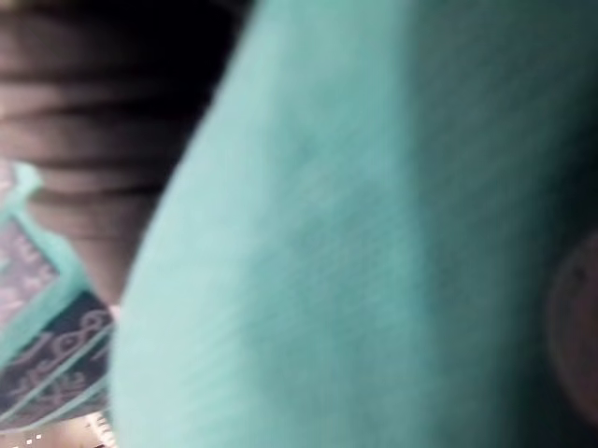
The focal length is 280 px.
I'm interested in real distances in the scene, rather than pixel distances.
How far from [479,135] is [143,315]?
7.3cm

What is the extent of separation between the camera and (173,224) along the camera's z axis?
2.53 inches

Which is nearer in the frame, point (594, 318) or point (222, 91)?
point (594, 318)

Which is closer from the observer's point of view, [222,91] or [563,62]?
[563,62]

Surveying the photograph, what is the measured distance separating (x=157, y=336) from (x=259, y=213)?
3.5cm

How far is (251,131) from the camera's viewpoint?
5.4cm

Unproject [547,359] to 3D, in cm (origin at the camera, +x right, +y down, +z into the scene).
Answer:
(3.9, 1.9, 4.2)

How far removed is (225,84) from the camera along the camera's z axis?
0.060 meters

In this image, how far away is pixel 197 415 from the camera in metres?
0.054

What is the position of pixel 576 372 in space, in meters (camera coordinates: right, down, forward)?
(0.042, 0.020, 0.041)

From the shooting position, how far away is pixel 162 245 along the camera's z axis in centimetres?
6.5

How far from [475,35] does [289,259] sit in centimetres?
4.6

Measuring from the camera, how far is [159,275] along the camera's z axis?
64 millimetres

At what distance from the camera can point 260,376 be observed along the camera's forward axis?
5.1 cm

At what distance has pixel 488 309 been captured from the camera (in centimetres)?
4.3

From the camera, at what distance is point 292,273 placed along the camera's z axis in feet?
0.170

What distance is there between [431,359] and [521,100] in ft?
0.136

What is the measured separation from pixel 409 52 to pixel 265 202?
1.33 inches

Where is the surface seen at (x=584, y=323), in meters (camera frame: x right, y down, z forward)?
(0.043, 0.013, 0.041)
